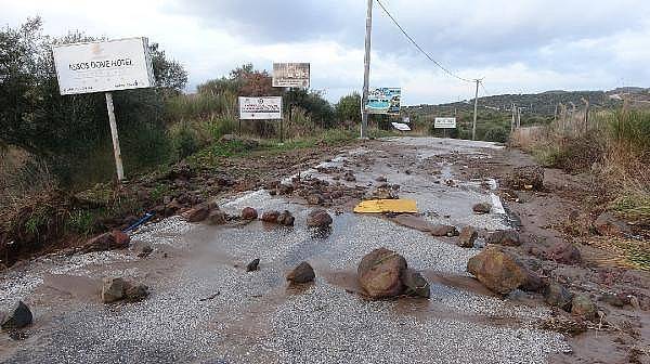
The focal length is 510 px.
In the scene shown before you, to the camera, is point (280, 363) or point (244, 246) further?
point (244, 246)

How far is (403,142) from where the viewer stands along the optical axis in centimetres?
1839

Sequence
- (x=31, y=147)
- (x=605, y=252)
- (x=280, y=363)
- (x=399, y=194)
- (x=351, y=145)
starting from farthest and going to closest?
(x=351, y=145)
(x=31, y=147)
(x=399, y=194)
(x=605, y=252)
(x=280, y=363)

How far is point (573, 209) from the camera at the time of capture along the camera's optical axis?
6.65m

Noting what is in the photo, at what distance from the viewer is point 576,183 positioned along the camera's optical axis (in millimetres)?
8969

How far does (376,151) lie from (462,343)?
11529 millimetres

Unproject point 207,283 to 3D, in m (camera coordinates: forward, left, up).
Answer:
(3.76, 0.86, -0.74)

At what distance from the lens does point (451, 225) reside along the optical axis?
5.26m

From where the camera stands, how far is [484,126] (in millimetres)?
48500

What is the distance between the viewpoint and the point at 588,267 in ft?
14.0

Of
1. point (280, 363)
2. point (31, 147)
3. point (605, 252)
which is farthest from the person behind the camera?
point (31, 147)

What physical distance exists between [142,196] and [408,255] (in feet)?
11.3

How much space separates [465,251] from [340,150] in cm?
984

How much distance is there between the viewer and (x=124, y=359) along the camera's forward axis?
105 inches

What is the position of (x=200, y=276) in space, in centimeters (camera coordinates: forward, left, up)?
(390, 94, -72)

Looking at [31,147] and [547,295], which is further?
[31,147]

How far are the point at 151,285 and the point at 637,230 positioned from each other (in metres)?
4.87

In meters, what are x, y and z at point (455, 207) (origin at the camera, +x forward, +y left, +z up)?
(6.49, -1.65, -0.32)

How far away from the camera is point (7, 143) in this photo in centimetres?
842

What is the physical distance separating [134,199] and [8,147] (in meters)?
4.05

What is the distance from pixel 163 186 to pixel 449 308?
5.01 m

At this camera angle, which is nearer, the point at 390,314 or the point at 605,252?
the point at 390,314

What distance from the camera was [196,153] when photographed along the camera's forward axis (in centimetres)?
1308
